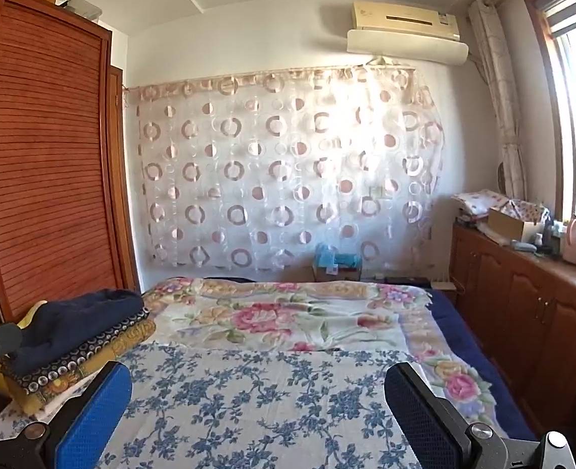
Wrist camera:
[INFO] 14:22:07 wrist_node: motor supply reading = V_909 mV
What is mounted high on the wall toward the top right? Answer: An air conditioner
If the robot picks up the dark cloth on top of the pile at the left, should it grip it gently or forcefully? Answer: Gently
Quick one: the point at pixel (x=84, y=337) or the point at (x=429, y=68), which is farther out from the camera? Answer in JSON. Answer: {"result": "point at (x=429, y=68)"}
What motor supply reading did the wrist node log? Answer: The logged motor supply reading was V_909 mV.
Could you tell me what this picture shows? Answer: A bedroom with a bed covered in floral fabrics, a wooden louvered wardrobe on the left, a sheer circle-patterned curtain on the back wall and wooden cabinets on the right, with gripper fingers in the foreground.
